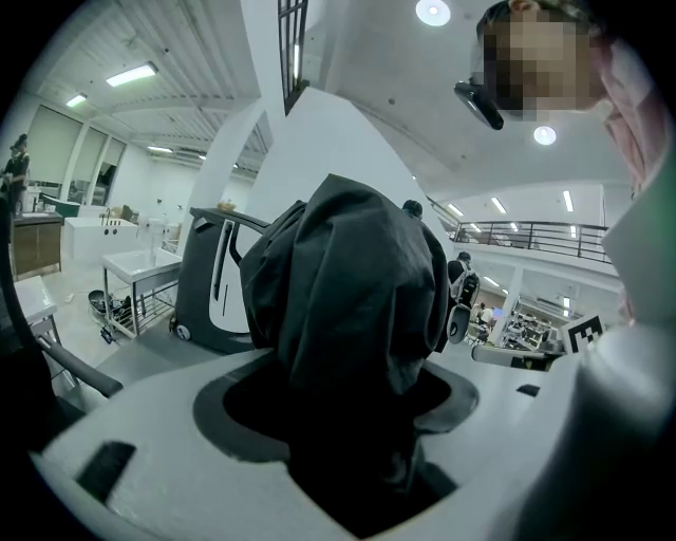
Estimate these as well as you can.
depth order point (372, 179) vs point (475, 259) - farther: Point (475, 259).
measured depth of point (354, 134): 2.2 m.
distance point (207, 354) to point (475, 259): 6.4 m.
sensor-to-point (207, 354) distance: 0.9 m.
